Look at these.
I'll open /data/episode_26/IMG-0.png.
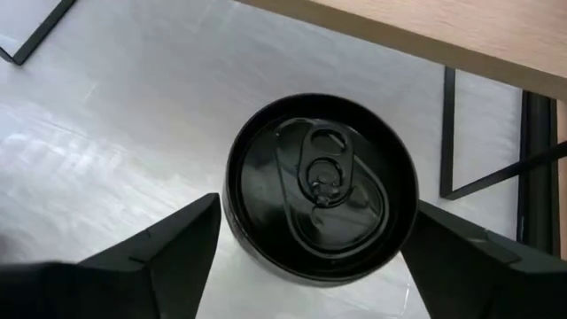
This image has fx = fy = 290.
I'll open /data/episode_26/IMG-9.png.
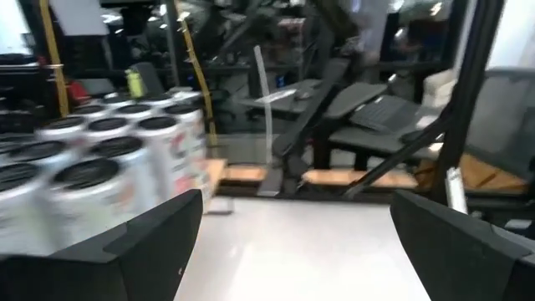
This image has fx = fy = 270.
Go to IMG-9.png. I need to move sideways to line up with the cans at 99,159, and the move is 16.3 centimeters to the left.
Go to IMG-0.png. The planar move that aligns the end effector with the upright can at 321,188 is 0.2 centimeters to the right and 1.2 centimeters up.
